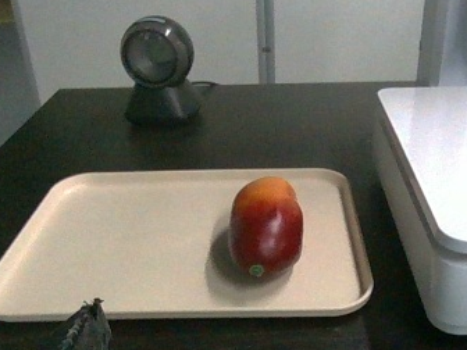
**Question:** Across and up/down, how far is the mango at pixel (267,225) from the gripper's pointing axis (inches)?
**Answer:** The gripper should go 0.8 inches left and 6.4 inches down.

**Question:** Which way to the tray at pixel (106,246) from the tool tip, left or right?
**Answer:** Pretty sure it's left.

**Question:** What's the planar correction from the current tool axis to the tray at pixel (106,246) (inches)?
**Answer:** Aligning the claw with the tray at pixel (106,246) in gripper coordinates takes 6.5 inches left and 8.5 inches down.

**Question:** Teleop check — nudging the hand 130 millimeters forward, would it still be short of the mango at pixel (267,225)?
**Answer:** yep

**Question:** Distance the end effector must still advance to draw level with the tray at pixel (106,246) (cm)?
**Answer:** 33.1 centimeters forward.

